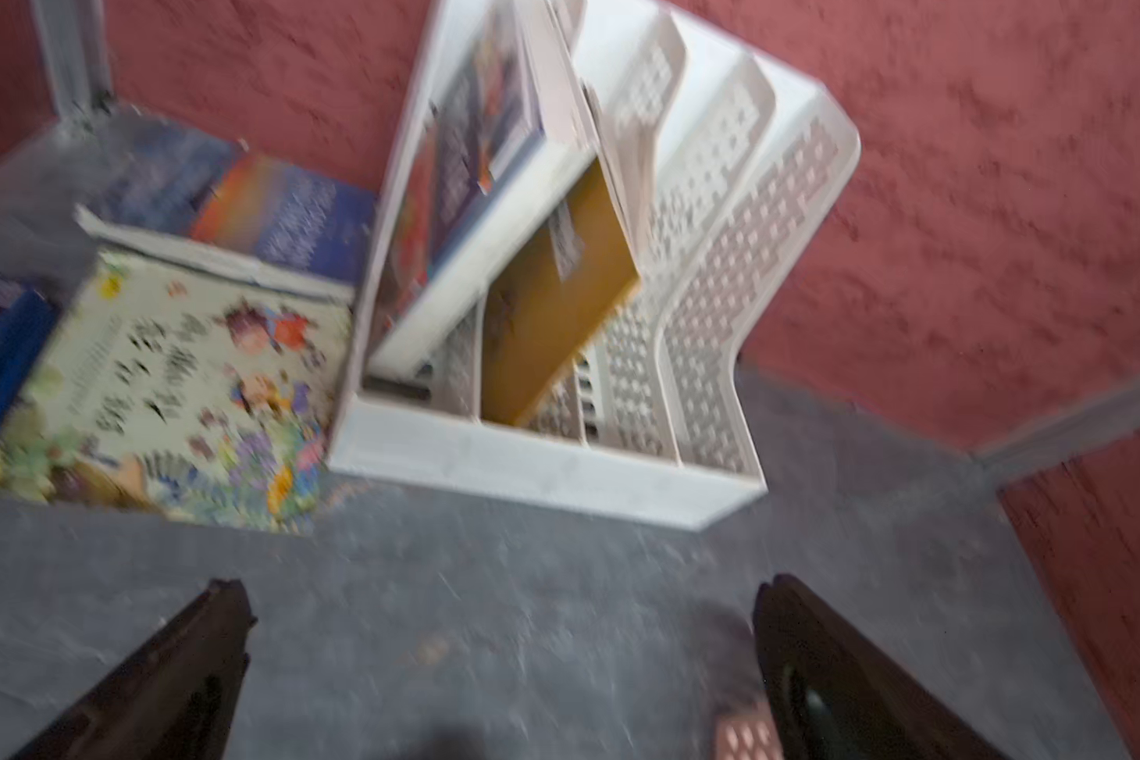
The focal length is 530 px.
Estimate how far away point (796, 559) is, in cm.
49.5
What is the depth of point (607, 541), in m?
0.427
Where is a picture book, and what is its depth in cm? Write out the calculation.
Position in the image: (177, 397)
Endpoints: (141, 510), (187, 270)
Apparent size = √((187 − 141)² + (510 − 270)²) = 244 px
Actual size ≈ 16.8 cm
Distance from the camera = focal length × actual size ÷ apparent size = 530 × 16.8 ÷ 244 = 36.5 cm
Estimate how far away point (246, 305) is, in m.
0.415
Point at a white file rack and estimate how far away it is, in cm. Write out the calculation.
Position in the image: (646, 372)
Endpoints: (385, 183), (773, 292)
Apparent size = √((773 − 385)² + (292 − 183)²) = 403 px
Actual size ≈ 33.9 cm
Distance from the camera = focal length × actual size ÷ apparent size = 530 × 33.9 ÷ 403 = 44.6 cm
